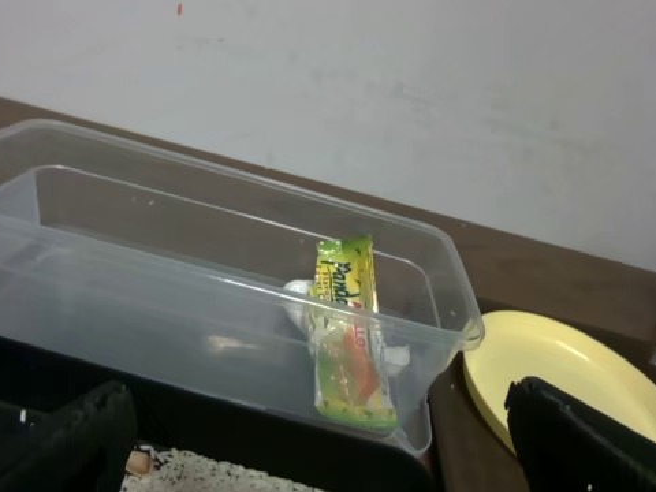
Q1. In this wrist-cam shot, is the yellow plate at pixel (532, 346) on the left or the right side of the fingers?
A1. Right.

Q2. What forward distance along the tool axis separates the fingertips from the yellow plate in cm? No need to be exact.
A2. 25 cm.

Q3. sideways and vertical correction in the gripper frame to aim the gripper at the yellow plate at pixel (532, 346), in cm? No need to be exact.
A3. Right: 20 cm; down: 19 cm.

